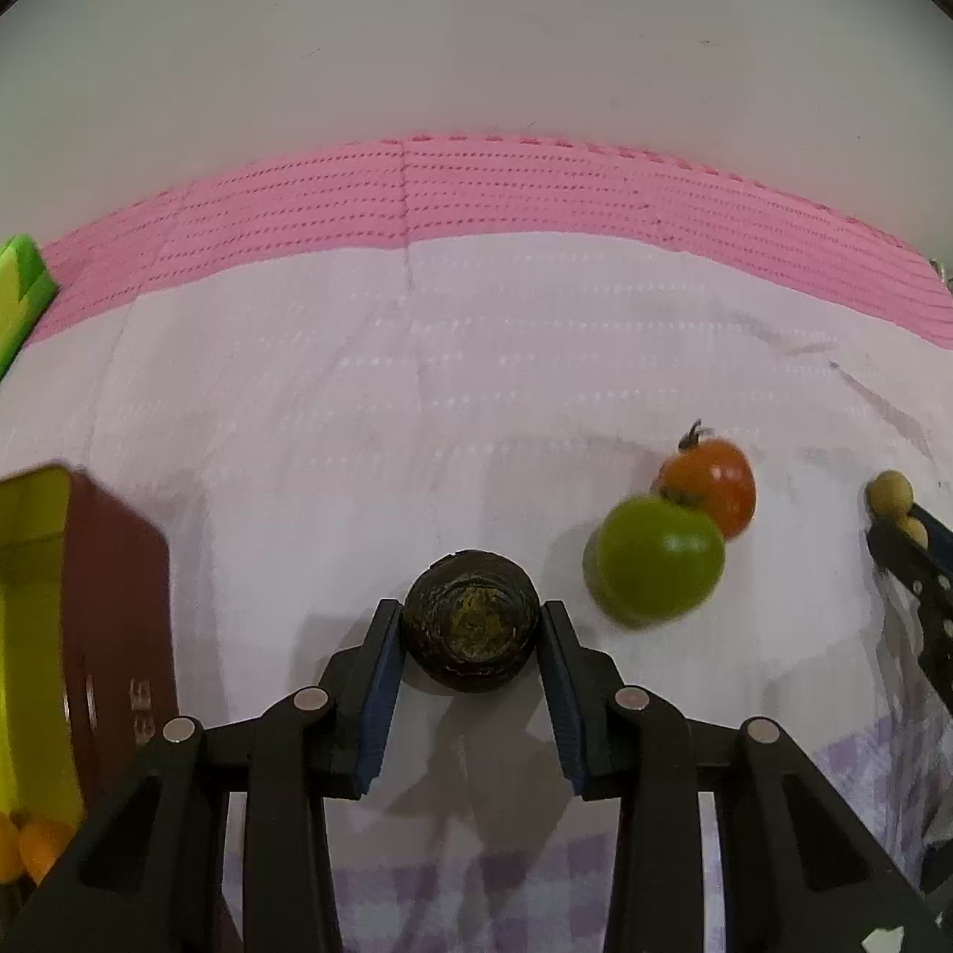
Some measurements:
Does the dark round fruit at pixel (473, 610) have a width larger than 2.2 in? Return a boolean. false
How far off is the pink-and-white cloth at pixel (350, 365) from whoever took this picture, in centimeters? 16.1 cm, roughly.
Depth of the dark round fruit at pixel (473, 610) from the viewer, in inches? 4.2 in from the camera.
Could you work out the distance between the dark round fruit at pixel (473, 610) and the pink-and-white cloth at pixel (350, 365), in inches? ~4.1 in
